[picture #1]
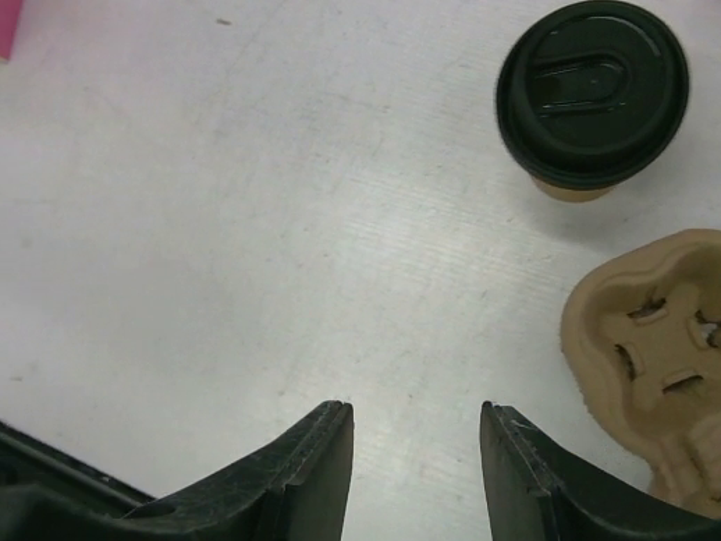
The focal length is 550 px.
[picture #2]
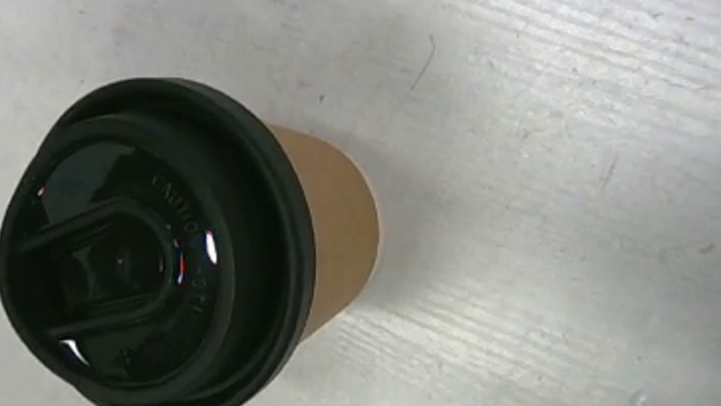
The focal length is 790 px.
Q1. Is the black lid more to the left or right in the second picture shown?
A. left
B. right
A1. A

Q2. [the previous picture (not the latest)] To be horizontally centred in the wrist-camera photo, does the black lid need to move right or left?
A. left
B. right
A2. A

